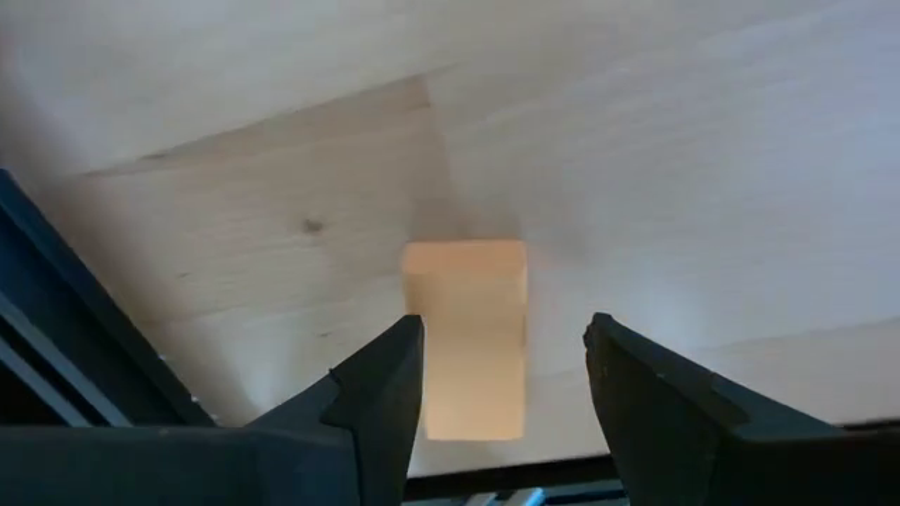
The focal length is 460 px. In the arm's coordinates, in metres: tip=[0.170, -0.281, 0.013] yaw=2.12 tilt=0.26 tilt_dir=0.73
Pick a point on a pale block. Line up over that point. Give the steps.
Pale block: at (467, 335)
Where the gripper would land: (493, 322)
Gap right in the picture ≈ -0.006 m
Gap up in the picture ≈ -0.004 m
Picture right, in the arm's axes = (cos(yaw), sin(yaw)) = (cos(2.12), sin(2.12)) = (-0.522, 0.853)
Picture up, in the arm's axes = (-sin(yaw), cos(yaw)) = (-0.853, -0.522)
Move = gap right × picture right + gap up × picture up = -0.006 × (-0.522, 0.853) + (-0.004) × (-0.853, -0.522) = (0.007, -0.003) m
Goal = tip + move = (0.170, -0.281) + (0.007, -0.003) = (0.177, -0.284) m
Distance to move = √(0.007² + (-0.003)²) = 0.008 m
Lined up already (within 0.02 m)? 0.008 < 0.02, so yes
